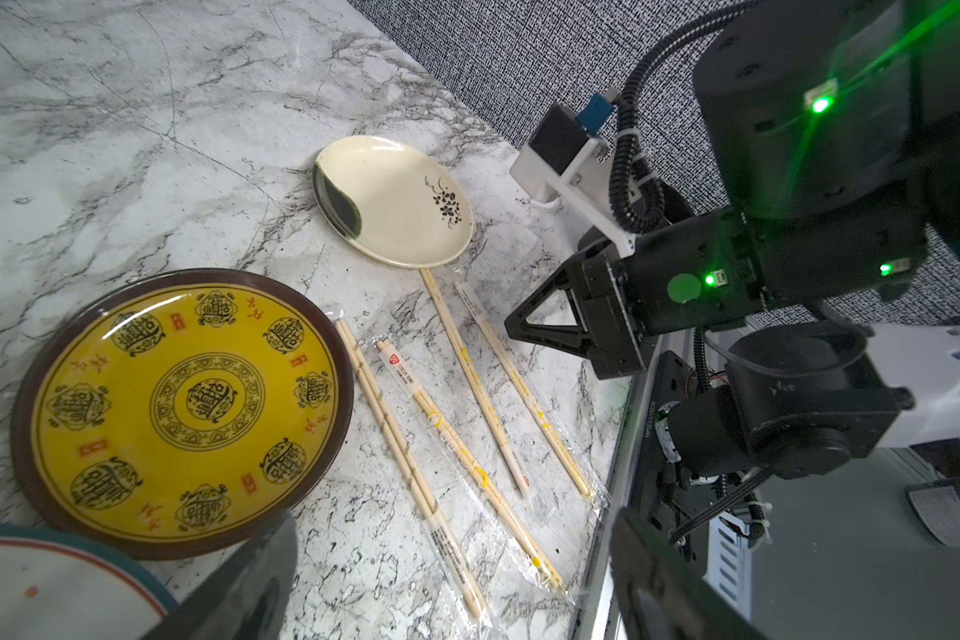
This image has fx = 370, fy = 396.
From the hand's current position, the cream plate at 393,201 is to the left.
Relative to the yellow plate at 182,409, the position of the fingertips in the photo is lower.
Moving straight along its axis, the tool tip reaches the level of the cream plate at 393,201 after 28.7 centimetres.
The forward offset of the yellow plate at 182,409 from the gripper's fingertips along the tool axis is 9.2 centimetres.
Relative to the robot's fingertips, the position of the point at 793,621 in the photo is lower.
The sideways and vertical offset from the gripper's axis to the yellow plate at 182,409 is 14.2 centimetres left and 4.1 centimetres down.
